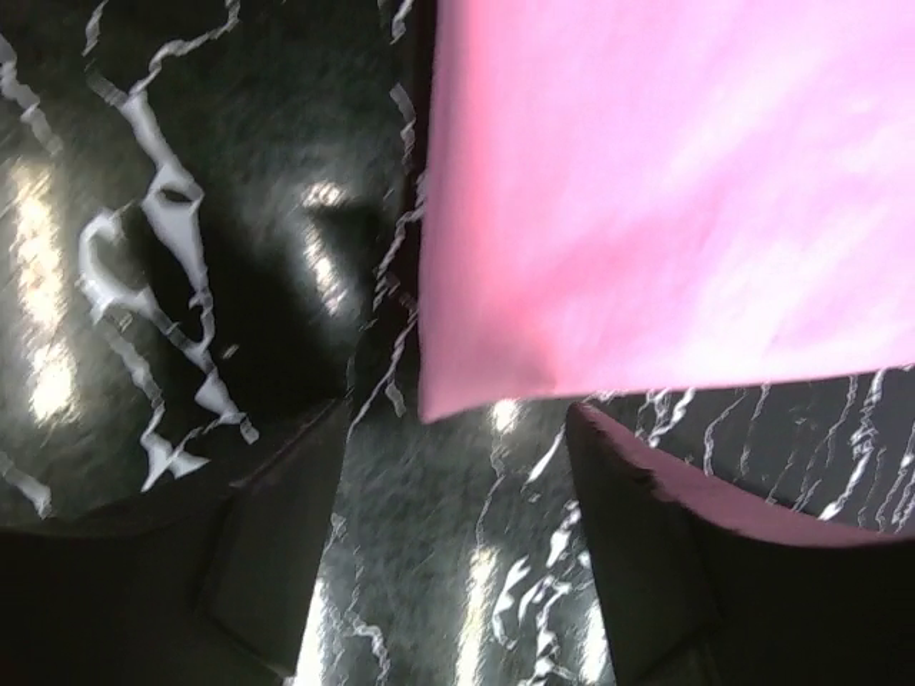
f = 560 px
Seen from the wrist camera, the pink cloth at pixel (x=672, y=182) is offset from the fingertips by 6.3cm to the right.
